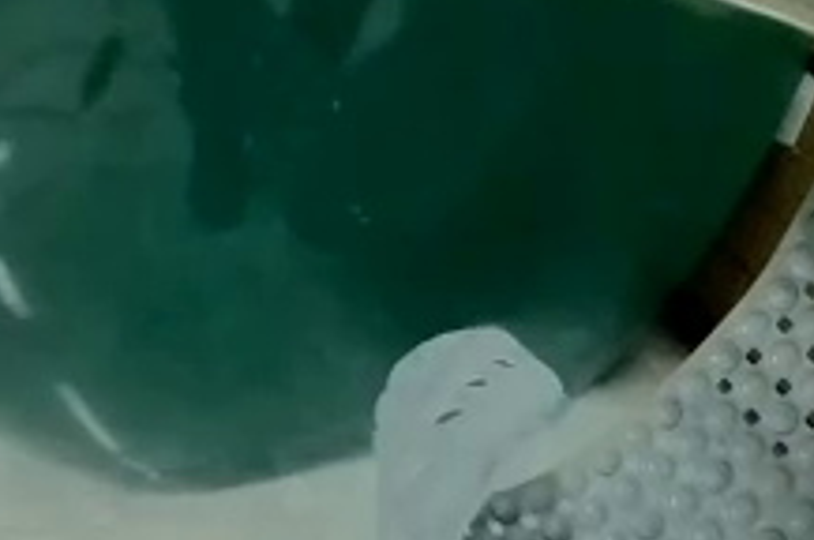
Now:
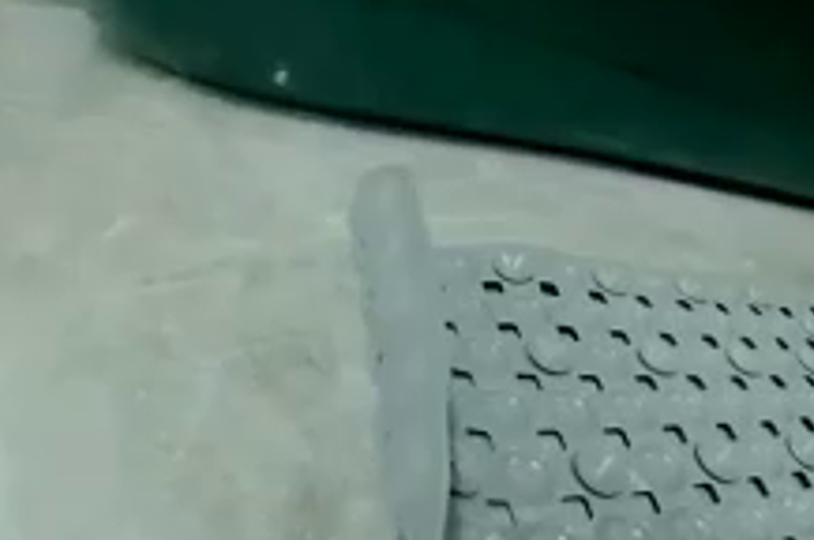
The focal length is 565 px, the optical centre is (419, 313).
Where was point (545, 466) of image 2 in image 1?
out of view
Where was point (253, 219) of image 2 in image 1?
out of view
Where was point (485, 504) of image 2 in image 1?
out of view
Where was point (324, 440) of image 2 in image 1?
out of view
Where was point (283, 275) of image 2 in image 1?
out of view
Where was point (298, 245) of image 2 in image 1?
out of view
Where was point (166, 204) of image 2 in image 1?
out of view
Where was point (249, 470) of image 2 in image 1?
out of view
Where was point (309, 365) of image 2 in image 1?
out of view
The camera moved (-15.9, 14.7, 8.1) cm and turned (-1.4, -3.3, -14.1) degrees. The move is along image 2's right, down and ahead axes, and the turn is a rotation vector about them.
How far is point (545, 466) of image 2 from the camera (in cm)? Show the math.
Match in image 1: out of view, so can't triangulate
Depth: about 17.3 cm
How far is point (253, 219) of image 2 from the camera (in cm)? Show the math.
Match in image 1: out of view, so can't triangulate
Depth: about 26.3 cm
